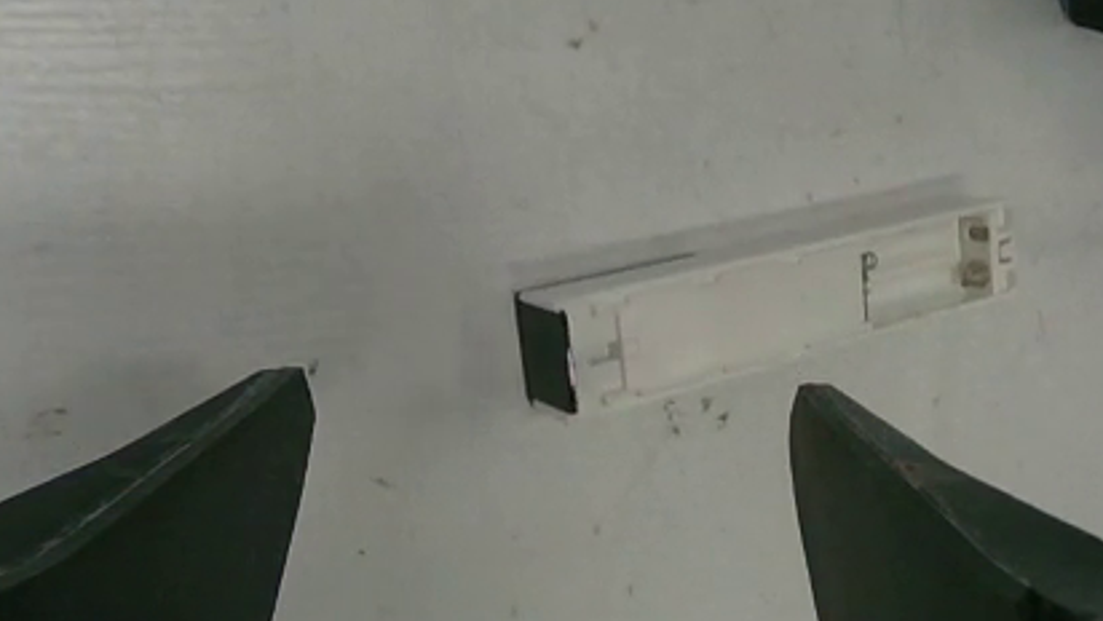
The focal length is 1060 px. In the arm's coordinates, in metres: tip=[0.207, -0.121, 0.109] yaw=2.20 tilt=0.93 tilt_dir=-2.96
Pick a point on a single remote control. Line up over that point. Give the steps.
Single remote control: pixel (761, 295)
Spot straight below the gripper: (345, 324)
Gap right in the image ~ 0.097 m
Gap up in the image ~ 0.005 m
Image right, in the arm's axes = (cos(yaw), sin(yaw)) = (cos(2.20), sin(2.20)) = (-0.589, 0.808)
Image up, in the arm's axes = (-sin(yaw), cos(yaw)) = (-0.808, -0.589)
Move = gap right * image right + gap up * image up = 0.097 * (-0.589, 0.808) + 0.005 * (-0.808, -0.589) = (-0.061, 0.075) m
Target = tip + move = (0.207, -0.121) + (-0.061, 0.075) = (0.146, -0.046) m
Length of the move = sqrt((-0.061)**2 + 0.075**2) = 0.097 m
Lined up before the move (within 0.02 m)? 0.097 >= 0.02, so no
